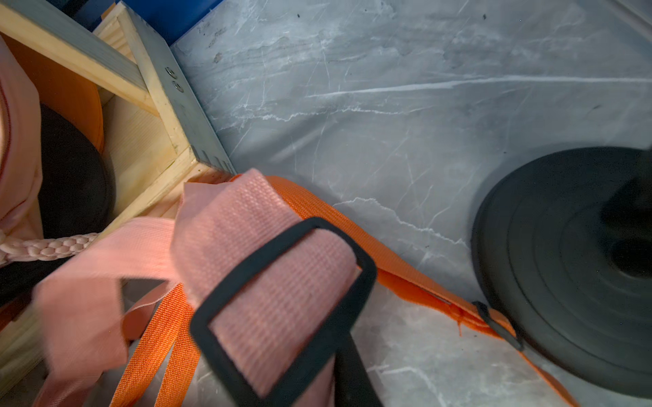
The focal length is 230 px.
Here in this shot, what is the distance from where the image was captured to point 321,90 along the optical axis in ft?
0.700

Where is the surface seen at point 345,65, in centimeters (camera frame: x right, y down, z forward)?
(2.5, -11.5, 21.0)

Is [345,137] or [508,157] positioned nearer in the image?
[508,157]

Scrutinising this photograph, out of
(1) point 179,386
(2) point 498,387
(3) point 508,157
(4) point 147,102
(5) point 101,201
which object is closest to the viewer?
(2) point 498,387

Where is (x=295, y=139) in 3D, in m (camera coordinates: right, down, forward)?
(-0.021, -0.051, 0.210)

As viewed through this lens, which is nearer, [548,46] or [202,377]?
[548,46]

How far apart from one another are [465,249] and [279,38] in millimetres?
257

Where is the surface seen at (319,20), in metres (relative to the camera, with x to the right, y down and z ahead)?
(0.000, -0.171, 0.234)

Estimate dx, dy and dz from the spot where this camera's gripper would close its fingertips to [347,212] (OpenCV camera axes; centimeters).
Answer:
(2.2, -4.0, 8.3)

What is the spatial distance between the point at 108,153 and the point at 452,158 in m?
0.382

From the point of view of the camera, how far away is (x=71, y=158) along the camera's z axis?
0.243 meters

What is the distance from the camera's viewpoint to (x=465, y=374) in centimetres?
13.2

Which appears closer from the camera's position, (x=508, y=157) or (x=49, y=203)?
(x=508, y=157)

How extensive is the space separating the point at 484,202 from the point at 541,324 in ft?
0.211

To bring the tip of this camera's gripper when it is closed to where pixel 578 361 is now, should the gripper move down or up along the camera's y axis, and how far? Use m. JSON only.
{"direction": "down", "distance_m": 0.021}

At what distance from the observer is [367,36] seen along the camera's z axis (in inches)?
8.24

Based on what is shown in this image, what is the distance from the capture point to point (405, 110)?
181 mm

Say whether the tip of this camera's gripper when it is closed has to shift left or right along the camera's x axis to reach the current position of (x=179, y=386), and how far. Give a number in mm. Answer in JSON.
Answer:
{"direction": "left", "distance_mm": 109}

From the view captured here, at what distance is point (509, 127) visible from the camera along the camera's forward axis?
153mm

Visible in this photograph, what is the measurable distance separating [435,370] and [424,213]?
3.52 inches

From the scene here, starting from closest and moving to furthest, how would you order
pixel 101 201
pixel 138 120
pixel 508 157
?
pixel 508 157, pixel 101 201, pixel 138 120

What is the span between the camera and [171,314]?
0.192m

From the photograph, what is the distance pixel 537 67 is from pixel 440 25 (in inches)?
2.99

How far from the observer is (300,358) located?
6.0cm

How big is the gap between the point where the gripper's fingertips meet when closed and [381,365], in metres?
0.083

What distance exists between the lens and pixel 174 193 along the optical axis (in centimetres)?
18.6

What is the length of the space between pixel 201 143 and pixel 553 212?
9.74 inches
